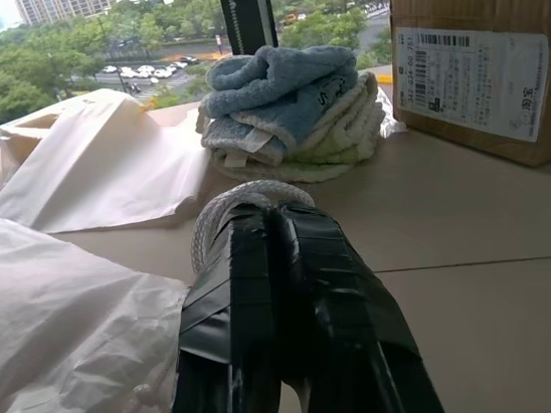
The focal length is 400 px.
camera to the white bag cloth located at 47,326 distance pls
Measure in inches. Maybe 6.1 inches.
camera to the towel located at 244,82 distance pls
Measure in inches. Maybe 13.1 inches.
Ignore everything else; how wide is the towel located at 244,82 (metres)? Close to 0.040 metres.
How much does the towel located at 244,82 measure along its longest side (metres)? 0.116 metres.
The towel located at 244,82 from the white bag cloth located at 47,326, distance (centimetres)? My estimate is 24.0 centimetres.
